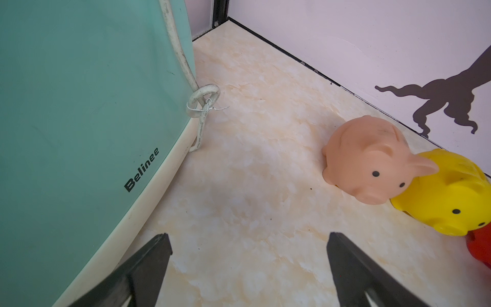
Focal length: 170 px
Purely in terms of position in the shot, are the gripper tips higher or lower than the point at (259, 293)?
higher

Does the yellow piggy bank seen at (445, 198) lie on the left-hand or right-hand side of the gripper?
right

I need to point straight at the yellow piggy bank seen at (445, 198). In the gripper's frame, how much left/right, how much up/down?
right: 26.8 cm, then down: 7.4 cm

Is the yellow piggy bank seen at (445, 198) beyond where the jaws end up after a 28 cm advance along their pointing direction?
nope

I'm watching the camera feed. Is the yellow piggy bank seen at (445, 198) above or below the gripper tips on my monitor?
above

